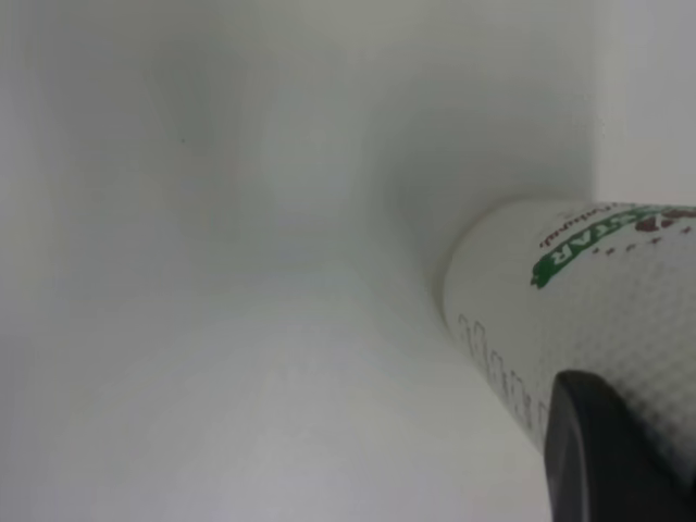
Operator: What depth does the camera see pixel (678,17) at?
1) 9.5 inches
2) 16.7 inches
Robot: 1
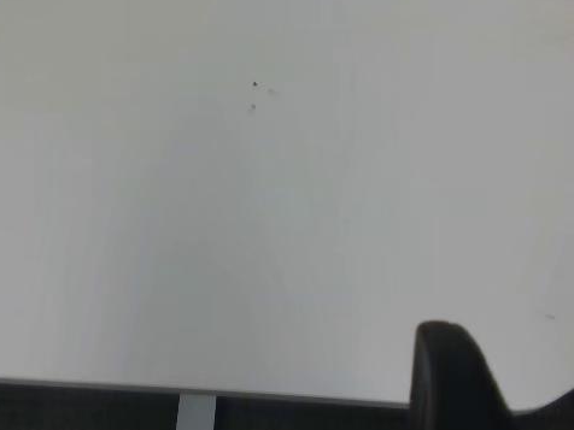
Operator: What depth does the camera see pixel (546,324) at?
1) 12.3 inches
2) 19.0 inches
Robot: 2
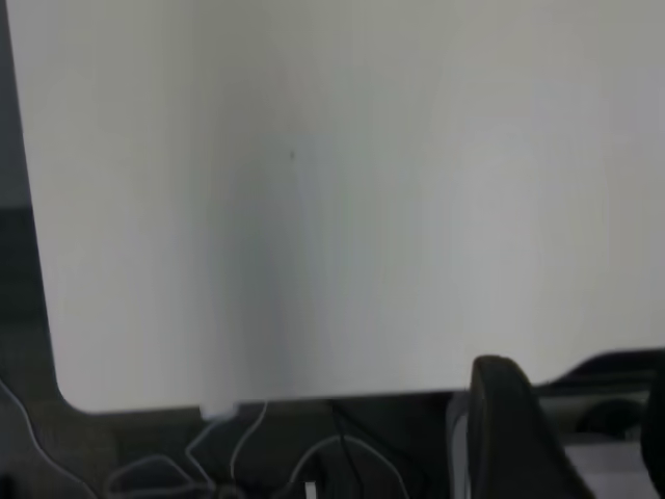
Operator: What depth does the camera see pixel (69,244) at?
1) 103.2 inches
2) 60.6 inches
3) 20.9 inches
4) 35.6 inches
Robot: 3
